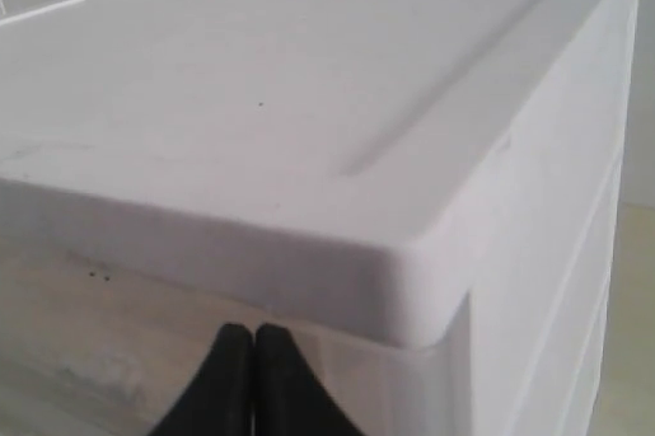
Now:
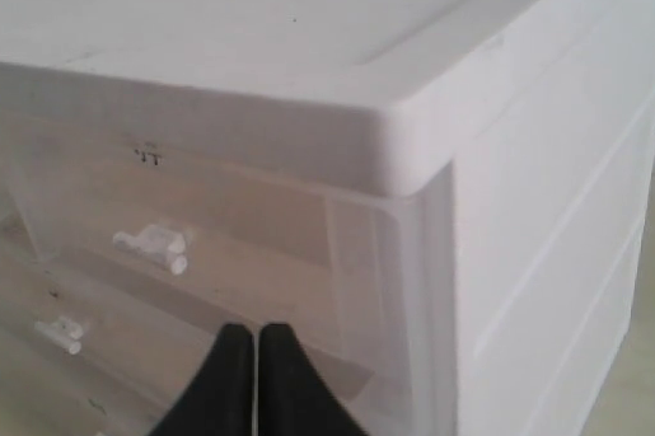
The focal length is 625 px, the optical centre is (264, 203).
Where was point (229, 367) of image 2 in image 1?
on the gripper
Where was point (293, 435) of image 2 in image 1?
on the gripper
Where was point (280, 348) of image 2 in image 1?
on the gripper
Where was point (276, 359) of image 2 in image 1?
on the gripper
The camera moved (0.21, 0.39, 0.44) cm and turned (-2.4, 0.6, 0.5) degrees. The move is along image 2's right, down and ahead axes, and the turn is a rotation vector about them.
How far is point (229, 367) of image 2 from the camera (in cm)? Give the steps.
In image 1: it moves with the camera, so can't triangulate
Estimated depth ≈ 9.6 cm
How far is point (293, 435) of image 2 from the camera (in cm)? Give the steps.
In image 1: it moves with the camera, so can't triangulate
Estimated depth ≈ 7.9 cm
